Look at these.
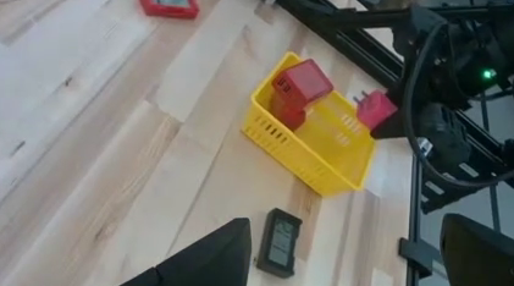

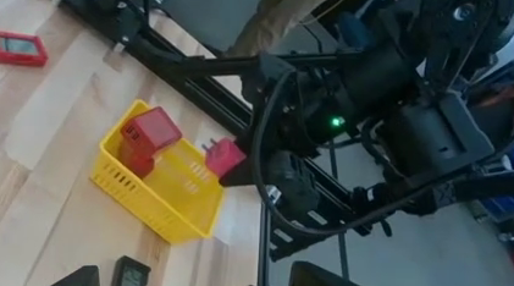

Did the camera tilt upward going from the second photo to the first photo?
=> no
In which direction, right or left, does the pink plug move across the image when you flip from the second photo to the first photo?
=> right
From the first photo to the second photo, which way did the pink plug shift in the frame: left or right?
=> left
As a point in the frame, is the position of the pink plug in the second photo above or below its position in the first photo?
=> below
